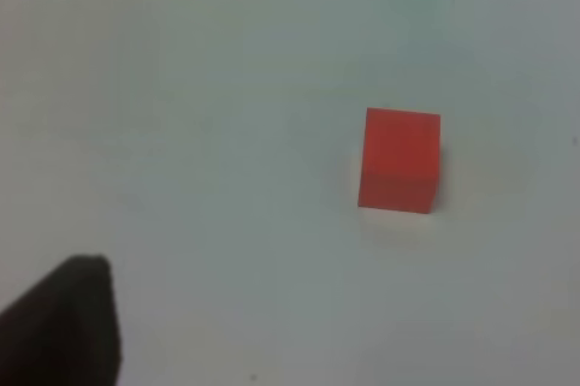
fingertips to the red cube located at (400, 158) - 260 millimeters
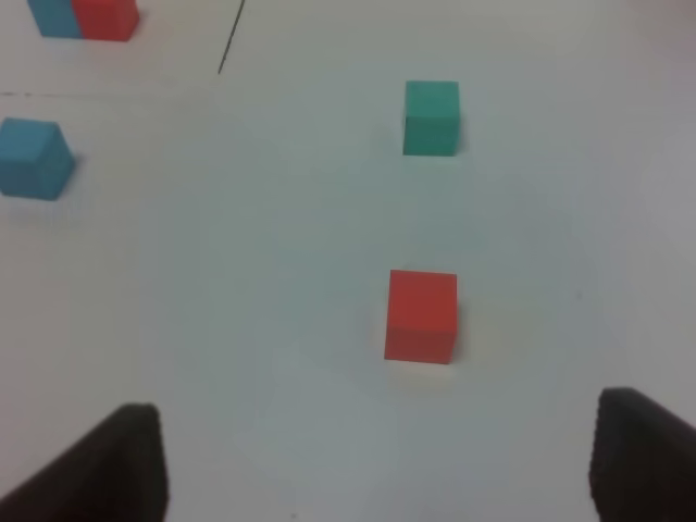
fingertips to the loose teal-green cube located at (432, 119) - 402 millimeters
